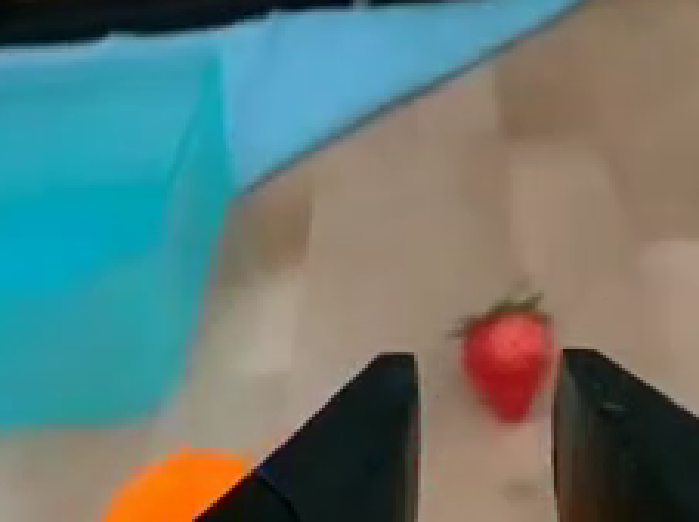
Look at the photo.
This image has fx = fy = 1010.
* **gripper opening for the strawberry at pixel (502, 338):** 0.031 meters
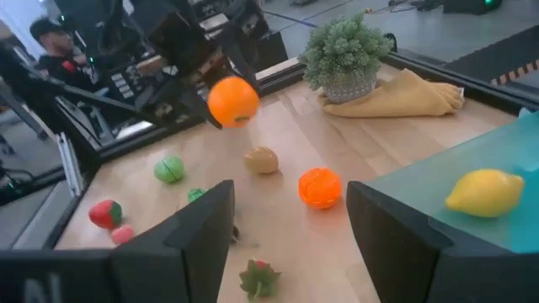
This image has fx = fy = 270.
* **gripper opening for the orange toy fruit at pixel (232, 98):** 0.050 meters
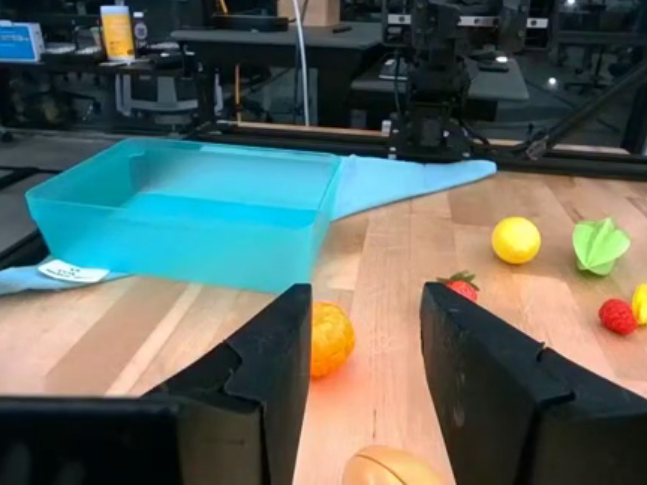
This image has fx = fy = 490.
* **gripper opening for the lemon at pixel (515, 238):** 0.042 meters
